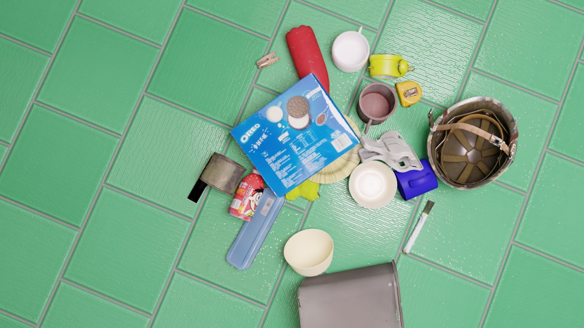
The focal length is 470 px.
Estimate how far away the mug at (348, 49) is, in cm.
117.4
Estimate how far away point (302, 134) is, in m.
1.065
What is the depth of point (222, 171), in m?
1.096
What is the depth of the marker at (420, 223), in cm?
116.1
